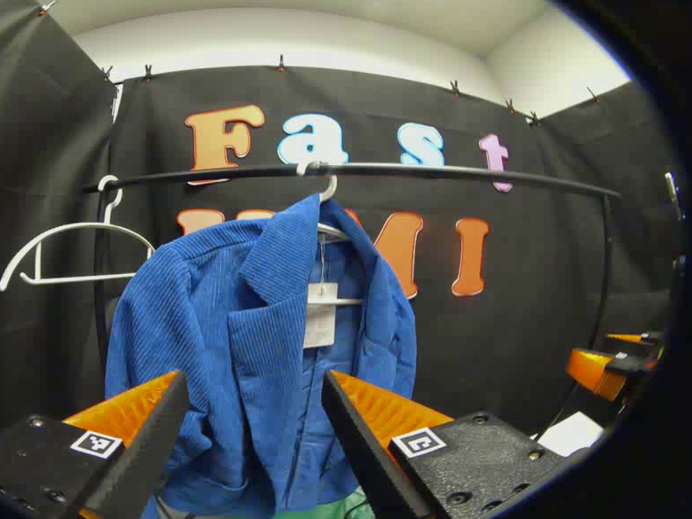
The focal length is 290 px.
> Camera distance of the black rail @ [402, 172]? Answer in cm. Roughly is fine.
32
> Could you estimate how far the blue corduroy jacket @ [251, 340] is from the camera? Answer in cm. Roughly is fine.
25
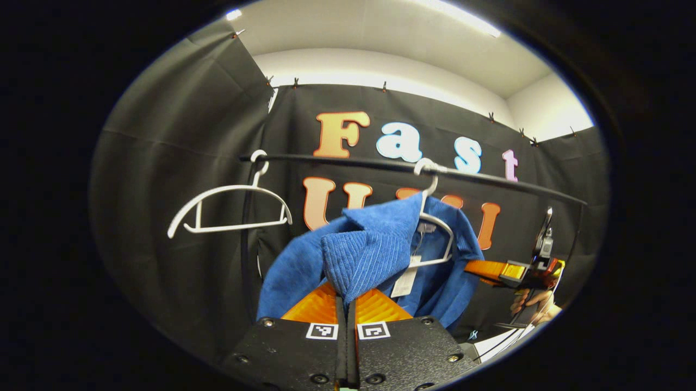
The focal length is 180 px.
> Camera distance of the black rail @ [489, 182]? Answer in cm. Roughly is fine.
21
> Could you estimate how far the spot at pixel [294, 219] is from the camera? Answer in cm. Roughly is fine.
80
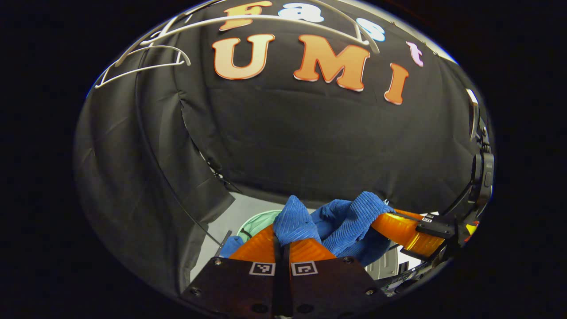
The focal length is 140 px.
> Camera distance of the grey floor @ [248, 208]? Answer in cm. Roughly is fine.
110
> Could you estimate how far the black wall cloth @ [310, 141] is from the camera? Answer in cm. Roughly is fine.
79
